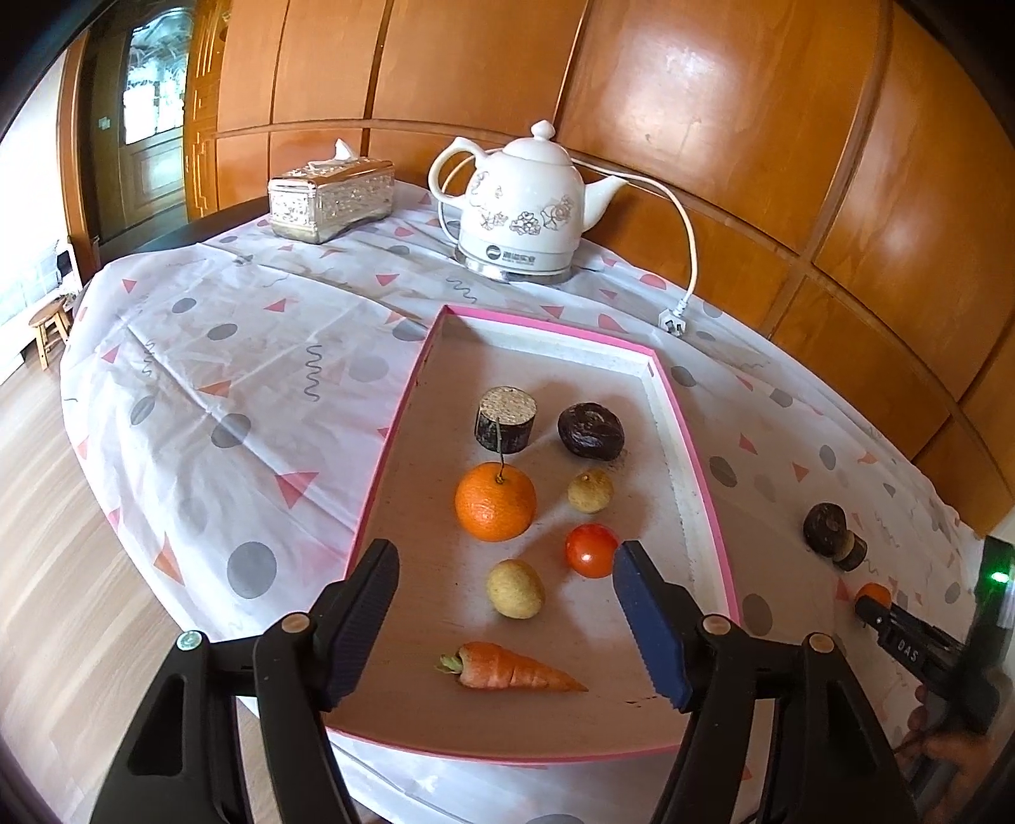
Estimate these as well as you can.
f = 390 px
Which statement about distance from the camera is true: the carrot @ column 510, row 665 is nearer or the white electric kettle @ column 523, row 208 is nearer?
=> The carrot is nearer.
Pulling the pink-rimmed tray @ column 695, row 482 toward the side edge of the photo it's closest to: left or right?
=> Right.
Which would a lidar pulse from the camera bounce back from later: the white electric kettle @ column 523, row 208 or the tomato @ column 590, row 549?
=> The white electric kettle.
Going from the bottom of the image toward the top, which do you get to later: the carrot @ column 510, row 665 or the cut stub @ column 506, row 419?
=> The cut stub.
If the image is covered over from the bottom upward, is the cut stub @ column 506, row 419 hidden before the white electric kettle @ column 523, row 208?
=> Yes.
